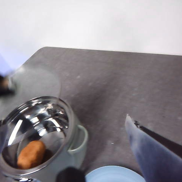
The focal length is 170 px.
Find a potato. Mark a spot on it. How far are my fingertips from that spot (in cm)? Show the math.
Where the fingertips would meet: pixel (67, 123), depth ~ 13.4 cm
Potato: pixel (31, 154), depth ~ 44.7 cm
Forward = object depth - fingertip depth = 44.7 - 13.4 = 31.3 cm
Right of the fingertips ~ -9.5 cm
Down from the fingertips ~ 14.0 cm
Straight-line distance = sqrt(forward**2 + right**2 + down**2) = sqrt(31.3**2 + (-9.5)**2 + 14.0**2) = 35.6 cm
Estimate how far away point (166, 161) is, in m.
0.088
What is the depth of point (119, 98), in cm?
59.9
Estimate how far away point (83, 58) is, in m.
0.847
